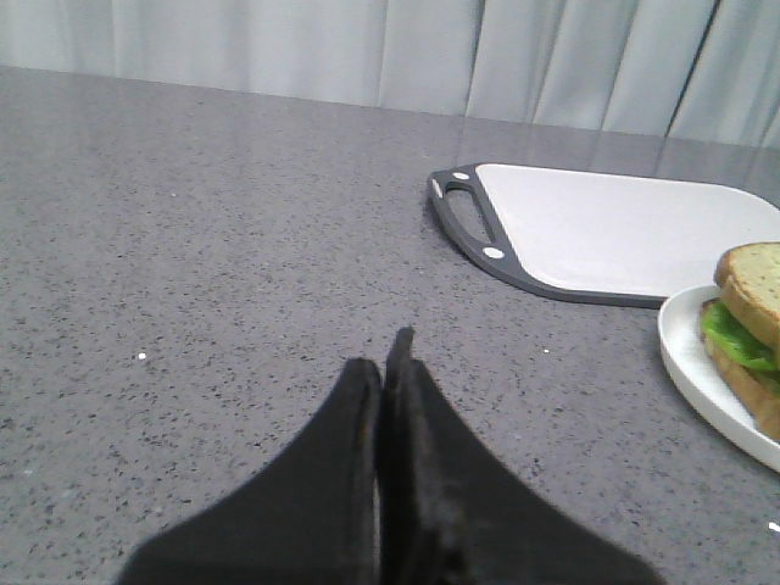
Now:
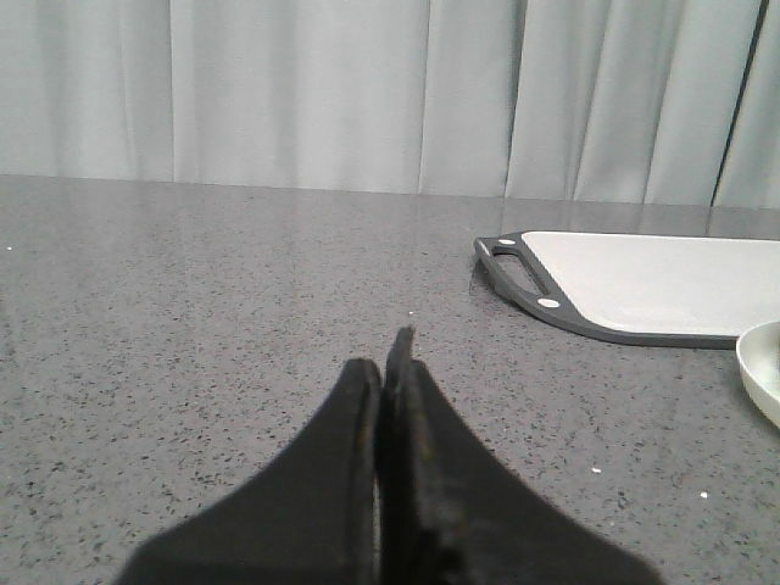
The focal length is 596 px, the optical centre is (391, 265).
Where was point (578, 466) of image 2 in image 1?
[500, 431]
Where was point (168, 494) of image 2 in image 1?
[116, 455]
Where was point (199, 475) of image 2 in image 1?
[146, 436]
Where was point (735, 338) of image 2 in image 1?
[661, 299]
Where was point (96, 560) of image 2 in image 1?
[48, 522]
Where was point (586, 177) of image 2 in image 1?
[548, 101]
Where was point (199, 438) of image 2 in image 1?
[145, 395]
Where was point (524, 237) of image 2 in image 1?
[478, 170]
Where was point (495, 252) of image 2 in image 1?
[448, 188]
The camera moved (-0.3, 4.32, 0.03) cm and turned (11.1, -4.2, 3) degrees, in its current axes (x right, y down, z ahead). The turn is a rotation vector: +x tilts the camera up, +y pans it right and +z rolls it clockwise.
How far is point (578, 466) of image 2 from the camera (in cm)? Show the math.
Match in image 1: (500, 431)
Lens distortion: small
Without the rotation = (500, 431) rotated by (-11.1, 4.2, -3) degrees = (569, 561)
Shift in y = 561 - 466 = 95 px
Pixels from centre = 561 - 265 = 296 px
Depth = (focal length * move down - pixels from centre * move ahead) / shift = (596 * 4.32 - 296 * 0.03) / 95 = (2574.72 - 8.88) / 95 = 2565.84 / 95 = 27.0 cm
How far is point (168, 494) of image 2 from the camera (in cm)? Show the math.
Match in image 1: (116, 455)
Lens distortion: small
Without the rotation = (116, 455) rotated by (-11.1, 4.2, -3) degrees = (160, 598)
Shift in y = 598 - 494 = 104 px
Pixels from centre = 598 - 265 = 333 px
Depth = (focal length * move down - pixels from centre * move ahead) / shift = (596 * 4.32 - 333 * 0.03) / 104 = (2574.72 - 9.99) / 104 = 2564.73 / 104 = 24.7 cm
